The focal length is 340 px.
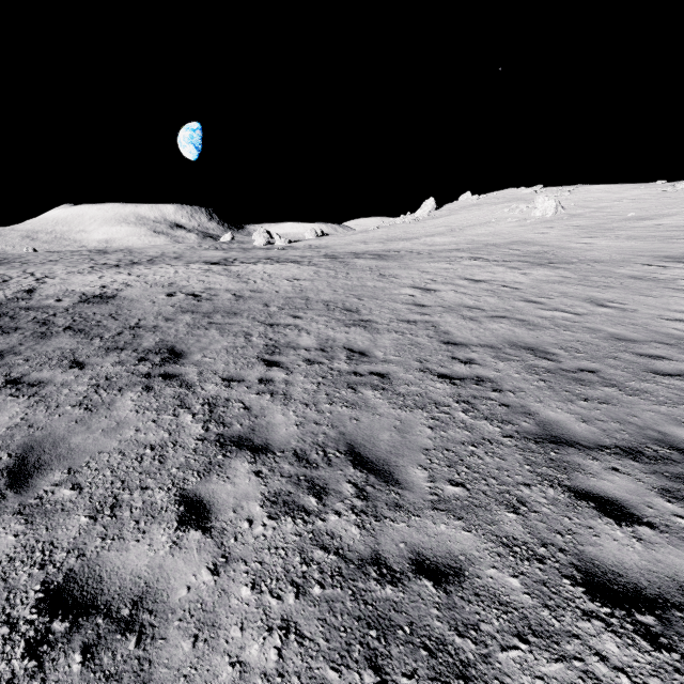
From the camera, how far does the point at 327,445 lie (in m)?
4.44

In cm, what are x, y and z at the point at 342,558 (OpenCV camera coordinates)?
(0, 182, 288)

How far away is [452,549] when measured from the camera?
2953 millimetres

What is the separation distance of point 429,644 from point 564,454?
2988 mm

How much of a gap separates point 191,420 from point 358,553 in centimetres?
324

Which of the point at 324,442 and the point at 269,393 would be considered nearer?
the point at 324,442

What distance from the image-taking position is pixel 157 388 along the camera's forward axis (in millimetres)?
6133

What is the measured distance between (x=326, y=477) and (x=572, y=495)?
8.50 feet

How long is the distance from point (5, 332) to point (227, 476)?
10475 millimetres

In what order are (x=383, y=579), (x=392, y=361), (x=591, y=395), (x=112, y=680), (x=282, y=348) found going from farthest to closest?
(x=282, y=348), (x=392, y=361), (x=591, y=395), (x=383, y=579), (x=112, y=680)

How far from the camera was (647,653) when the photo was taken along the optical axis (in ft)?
7.27

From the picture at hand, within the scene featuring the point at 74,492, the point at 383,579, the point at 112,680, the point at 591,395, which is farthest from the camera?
the point at 591,395

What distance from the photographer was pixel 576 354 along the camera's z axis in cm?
760

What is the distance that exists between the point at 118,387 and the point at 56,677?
4.83 m

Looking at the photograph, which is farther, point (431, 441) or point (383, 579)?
point (431, 441)

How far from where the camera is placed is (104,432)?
476 cm

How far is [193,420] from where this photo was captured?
505 centimetres

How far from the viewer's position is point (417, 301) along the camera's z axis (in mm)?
12852

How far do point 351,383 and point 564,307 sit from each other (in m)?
9.06

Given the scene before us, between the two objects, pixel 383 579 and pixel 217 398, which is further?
pixel 217 398

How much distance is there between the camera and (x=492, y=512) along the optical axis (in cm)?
335

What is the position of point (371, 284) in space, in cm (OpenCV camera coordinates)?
(141, -275, 1645)

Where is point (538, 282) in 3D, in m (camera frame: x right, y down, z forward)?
(8.71, -2.63, 15.19)
